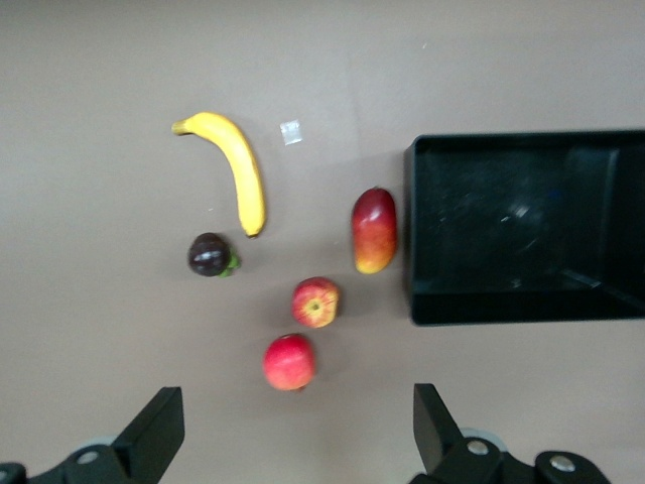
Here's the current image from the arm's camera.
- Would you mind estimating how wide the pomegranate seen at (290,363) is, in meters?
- Somewhere near 0.079 meters.
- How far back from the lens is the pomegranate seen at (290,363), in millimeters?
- Its depth is about 560 millimeters.
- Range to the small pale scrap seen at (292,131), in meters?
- The camera is 0.552 meters from the small pale scrap seen at (292,131).
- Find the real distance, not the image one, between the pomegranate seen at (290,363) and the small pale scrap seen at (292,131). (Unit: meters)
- I'd say 0.330 meters.
